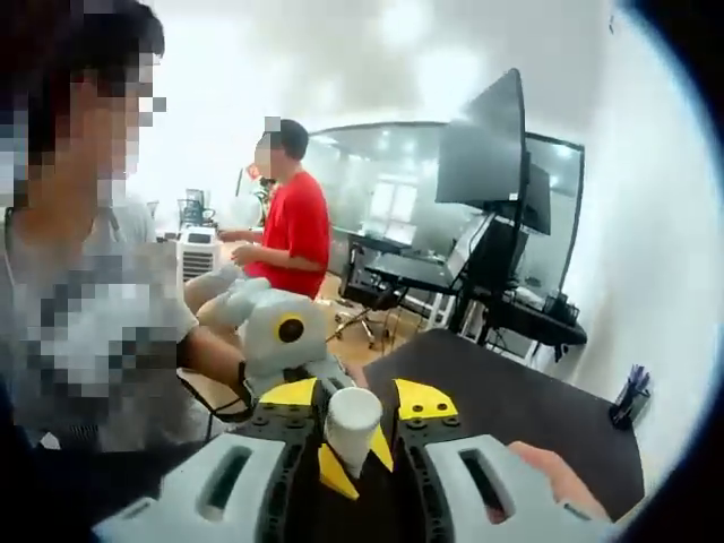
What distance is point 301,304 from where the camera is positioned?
18.5cm

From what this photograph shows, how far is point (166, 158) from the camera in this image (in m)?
2.602

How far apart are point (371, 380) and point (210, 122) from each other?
13.287 ft

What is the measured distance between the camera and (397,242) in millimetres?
2329

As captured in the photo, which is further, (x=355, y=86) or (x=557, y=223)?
(x=355, y=86)

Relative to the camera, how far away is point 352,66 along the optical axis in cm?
182.3

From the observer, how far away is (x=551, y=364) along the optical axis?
1.120m

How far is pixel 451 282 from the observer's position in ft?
1.994

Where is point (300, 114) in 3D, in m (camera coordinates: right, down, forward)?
(-0.914, -2.422, 3.081)

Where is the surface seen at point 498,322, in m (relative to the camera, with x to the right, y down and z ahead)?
(0.708, 0.267, 1.056)

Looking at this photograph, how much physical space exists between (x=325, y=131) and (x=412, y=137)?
5.450ft

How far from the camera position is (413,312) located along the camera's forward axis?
2670mm

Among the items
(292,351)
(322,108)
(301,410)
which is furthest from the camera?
(322,108)

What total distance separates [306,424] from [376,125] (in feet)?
11.692

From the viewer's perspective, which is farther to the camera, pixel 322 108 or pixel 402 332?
pixel 322 108

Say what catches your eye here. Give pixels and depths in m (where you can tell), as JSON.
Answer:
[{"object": "red shirt", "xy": [296, 226]}, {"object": "monitor", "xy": [487, 147], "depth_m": 0.535}]

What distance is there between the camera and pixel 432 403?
0.082 meters

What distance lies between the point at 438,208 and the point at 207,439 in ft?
9.090
